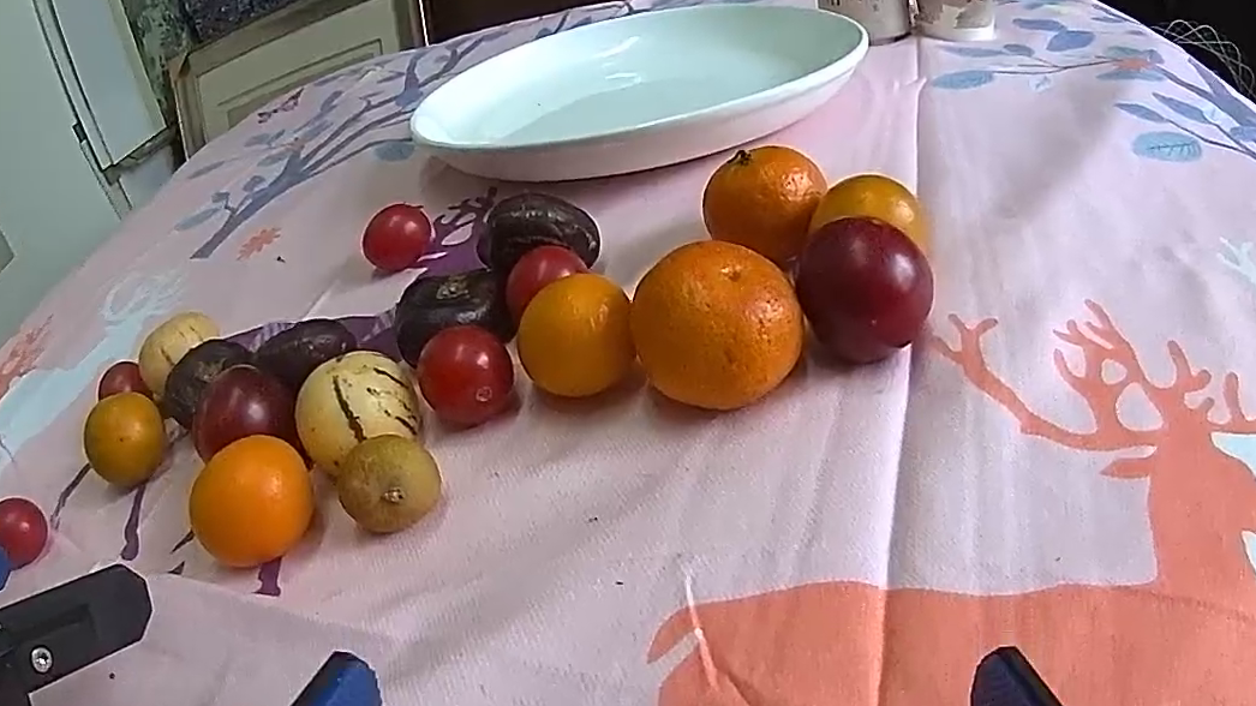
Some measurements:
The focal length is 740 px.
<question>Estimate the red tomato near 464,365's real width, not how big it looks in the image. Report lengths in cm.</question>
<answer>2.8</answer>
